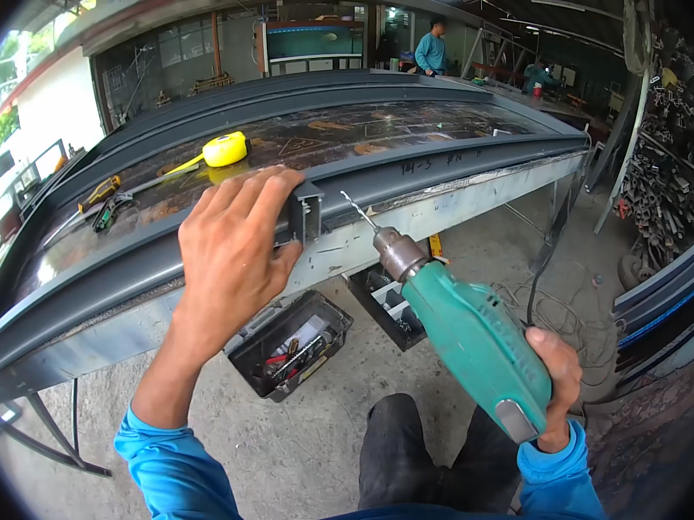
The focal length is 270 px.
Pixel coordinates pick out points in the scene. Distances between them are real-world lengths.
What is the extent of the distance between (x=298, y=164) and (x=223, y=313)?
0.261 m

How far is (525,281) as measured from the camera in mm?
1168

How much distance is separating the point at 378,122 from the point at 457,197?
0.291m

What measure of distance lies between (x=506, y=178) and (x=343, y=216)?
12.99 inches

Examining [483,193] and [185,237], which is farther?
[483,193]

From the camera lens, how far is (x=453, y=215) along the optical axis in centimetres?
38.0

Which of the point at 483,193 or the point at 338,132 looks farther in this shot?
the point at 338,132

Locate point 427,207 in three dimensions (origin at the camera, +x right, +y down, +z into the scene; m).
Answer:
(0.106, -0.069, 0.335)

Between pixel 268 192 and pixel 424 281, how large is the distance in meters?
0.119

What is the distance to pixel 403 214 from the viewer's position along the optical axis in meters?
0.319

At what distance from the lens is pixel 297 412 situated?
31.23 inches

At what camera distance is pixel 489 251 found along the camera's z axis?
4.382 ft

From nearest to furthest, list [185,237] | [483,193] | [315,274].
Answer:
[185,237]
[315,274]
[483,193]

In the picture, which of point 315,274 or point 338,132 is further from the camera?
point 338,132

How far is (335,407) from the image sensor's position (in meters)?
0.806

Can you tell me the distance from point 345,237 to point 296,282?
76 mm

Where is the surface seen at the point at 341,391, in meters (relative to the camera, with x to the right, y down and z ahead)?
(-0.021, 0.458, 0.849)

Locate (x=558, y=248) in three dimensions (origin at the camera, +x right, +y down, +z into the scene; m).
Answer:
(1.407, -0.068, 1.358)

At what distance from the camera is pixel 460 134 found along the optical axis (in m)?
0.504

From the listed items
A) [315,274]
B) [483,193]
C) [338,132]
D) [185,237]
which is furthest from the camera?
[338,132]

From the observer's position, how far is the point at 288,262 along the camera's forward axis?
21.5cm

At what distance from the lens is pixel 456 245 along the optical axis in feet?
4.491

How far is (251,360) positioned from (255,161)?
73.3 centimetres
